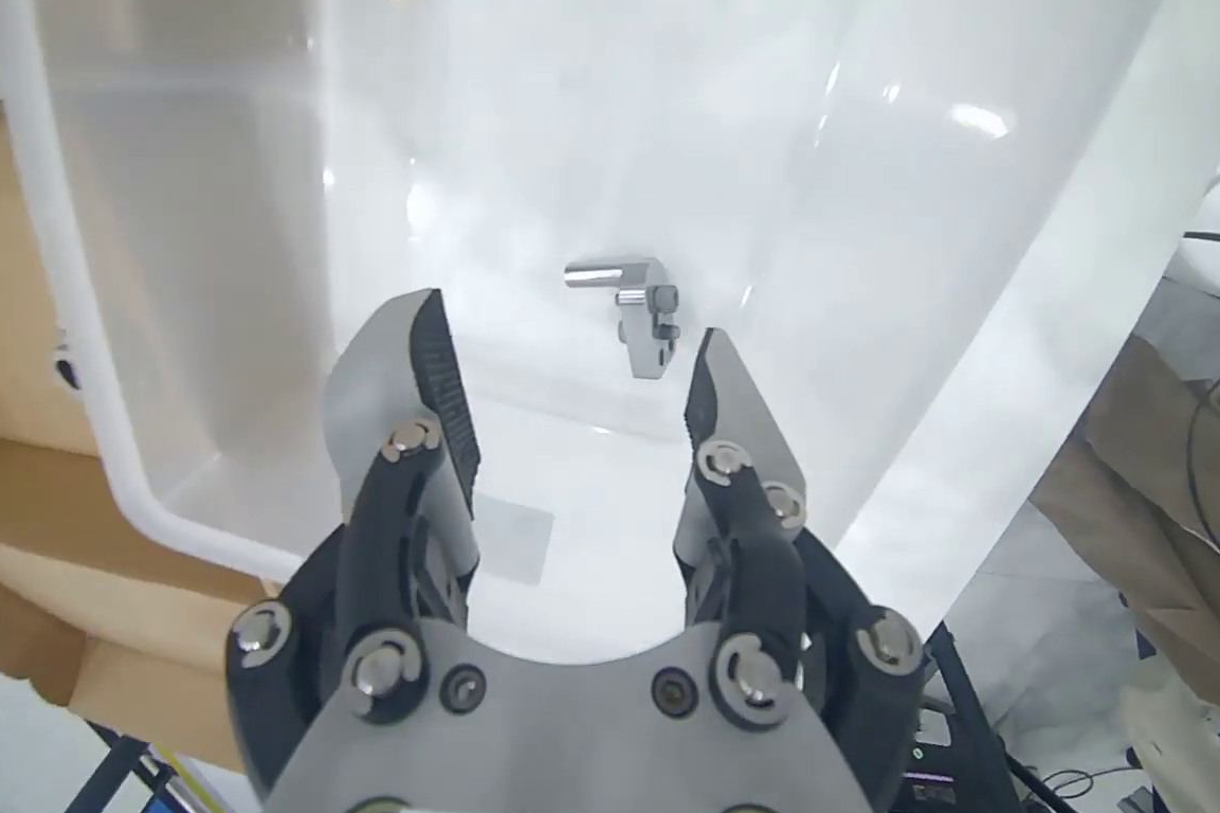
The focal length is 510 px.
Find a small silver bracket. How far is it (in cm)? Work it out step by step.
Location: (641, 314)
Edge pixels: (603, 260), (672, 355)
Size in the image = √((672 − 603)² + (355 − 260)²) = 117 px
Actual size ≈ 4.7 cm
Distance = focal length × actual size / size in the image = 510 × 4.7 / 117 = 20.5 cm
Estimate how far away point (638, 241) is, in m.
0.186
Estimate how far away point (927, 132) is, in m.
0.160
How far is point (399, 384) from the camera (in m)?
0.106
